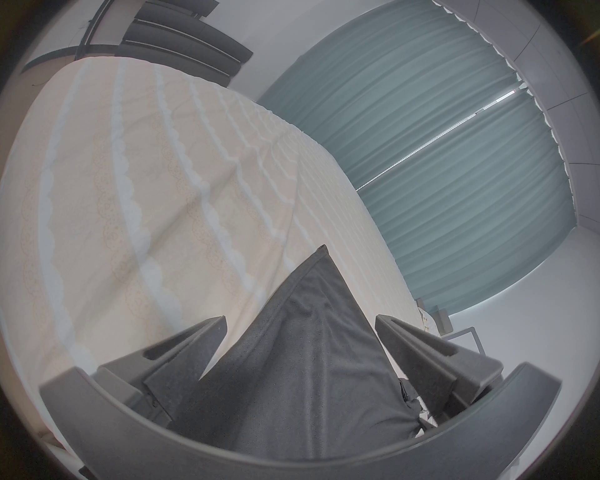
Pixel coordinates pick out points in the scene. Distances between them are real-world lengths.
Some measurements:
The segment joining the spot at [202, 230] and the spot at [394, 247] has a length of 1674 mm.
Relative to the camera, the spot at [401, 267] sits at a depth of 1472 mm.
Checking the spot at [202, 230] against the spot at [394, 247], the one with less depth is the spot at [202, 230].
